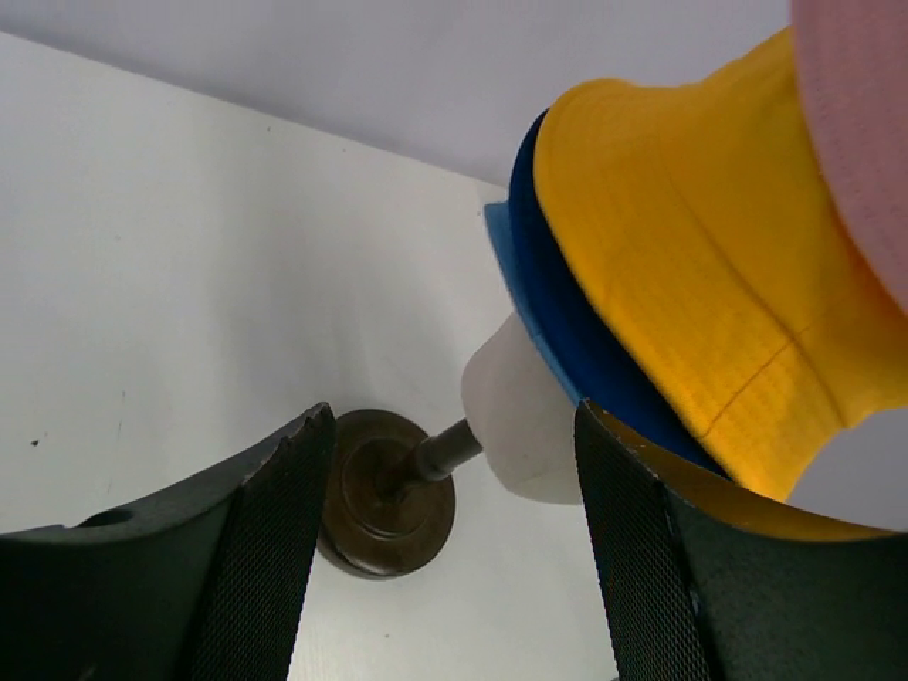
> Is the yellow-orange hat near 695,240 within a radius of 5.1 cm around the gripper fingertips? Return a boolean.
False
